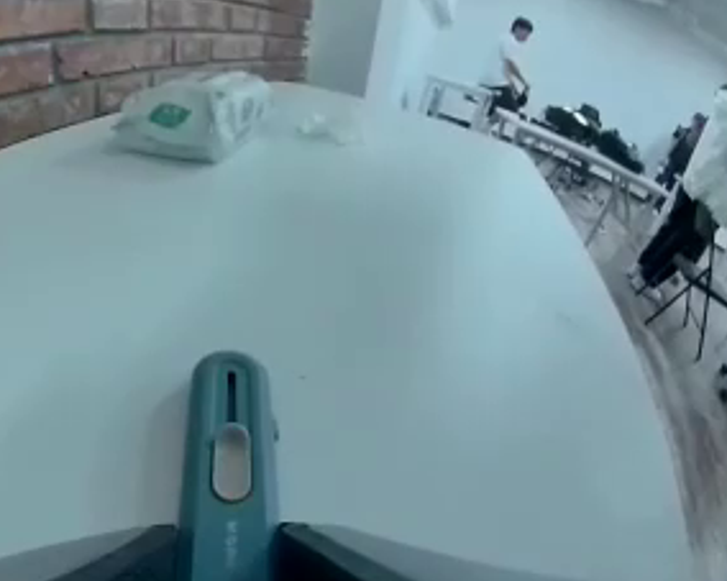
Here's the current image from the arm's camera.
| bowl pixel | not in view |
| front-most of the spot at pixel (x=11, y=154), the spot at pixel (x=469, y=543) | the spot at pixel (x=469, y=543) |
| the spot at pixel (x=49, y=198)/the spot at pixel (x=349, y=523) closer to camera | the spot at pixel (x=349, y=523) |
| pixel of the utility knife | (x=231, y=451) |
